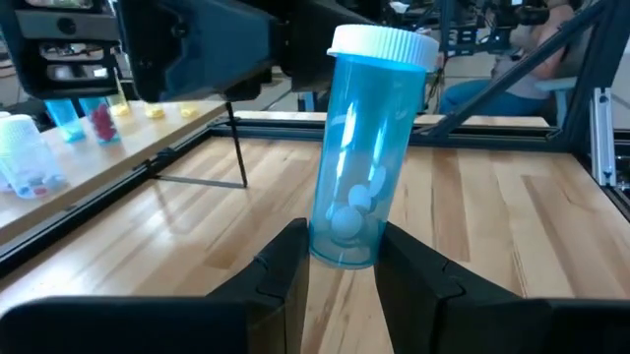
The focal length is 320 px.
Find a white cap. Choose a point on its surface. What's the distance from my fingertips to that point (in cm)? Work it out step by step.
Where the fingertips would meet: at (346, 235), depth ≈ 11.0 cm
White cap: at (399, 45), depth ≈ 7.3 cm
Ahead = object depth - fingertip depth = 7.3 - 11.0 = -3.7 cm
Right of the fingertips ≈ 0.9 cm
Down from the fingertips ≈ -5.0 cm
Straight-line distance = √(ahead² + right² + down²) = √((-3.7)² + 0.9² + (-5.0)²) = 6.3 cm
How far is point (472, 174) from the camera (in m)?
0.51
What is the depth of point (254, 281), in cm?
6.4
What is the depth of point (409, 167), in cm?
54.5
